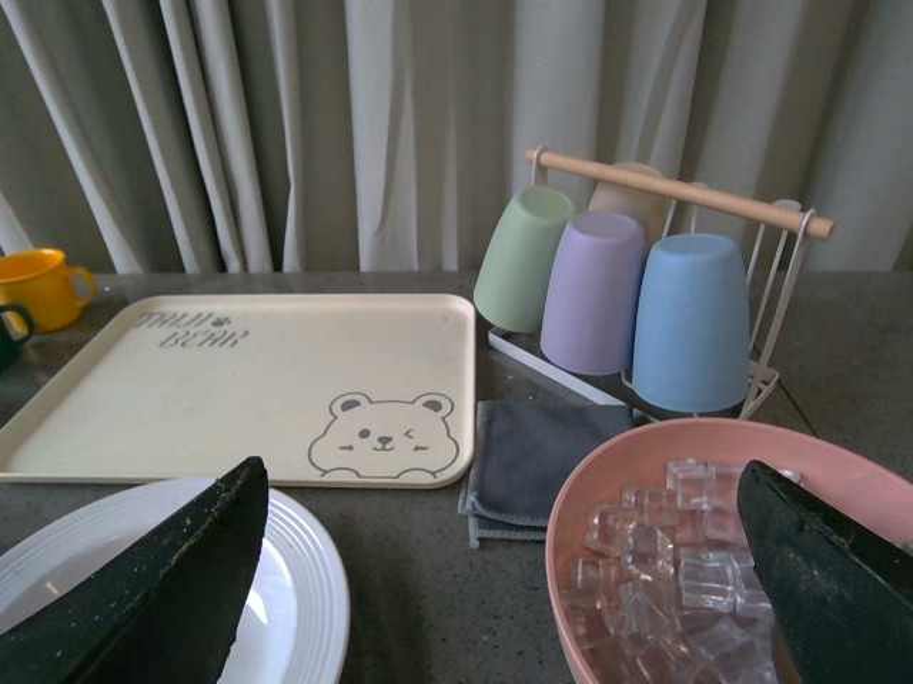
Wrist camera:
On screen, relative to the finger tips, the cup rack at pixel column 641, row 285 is higher.
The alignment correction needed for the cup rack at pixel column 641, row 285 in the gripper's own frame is 11.6 centimetres right and 8.6 centimetres down.
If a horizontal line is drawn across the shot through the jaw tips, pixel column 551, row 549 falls below it.
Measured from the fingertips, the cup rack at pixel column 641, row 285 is 31.3 centimetres away.
